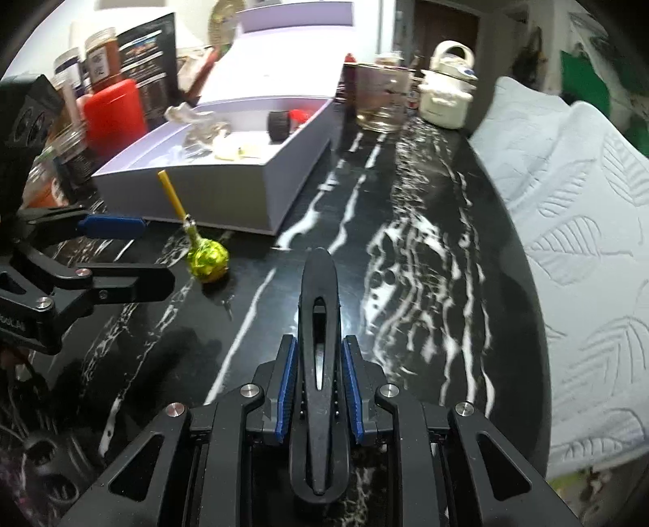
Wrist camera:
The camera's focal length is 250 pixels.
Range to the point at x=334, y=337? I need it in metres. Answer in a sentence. It's roughly 0.109 metres from the lens.
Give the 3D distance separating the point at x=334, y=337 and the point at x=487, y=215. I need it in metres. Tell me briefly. Looks like 0.218 metres.
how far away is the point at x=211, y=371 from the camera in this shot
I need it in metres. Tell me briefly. Depth: 0.119 metres.
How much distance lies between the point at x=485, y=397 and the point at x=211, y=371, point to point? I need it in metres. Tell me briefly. Close to 0.154 metres.
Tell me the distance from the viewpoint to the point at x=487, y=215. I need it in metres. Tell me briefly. 0.212 metres or so.
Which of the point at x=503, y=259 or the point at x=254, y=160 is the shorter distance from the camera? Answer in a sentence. The point at x=503, y=259 is nearer.
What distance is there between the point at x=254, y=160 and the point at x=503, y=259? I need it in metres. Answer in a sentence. They're about 0.277 metres apart.
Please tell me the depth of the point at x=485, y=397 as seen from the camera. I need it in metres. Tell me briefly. 0.107 metres, roughly.
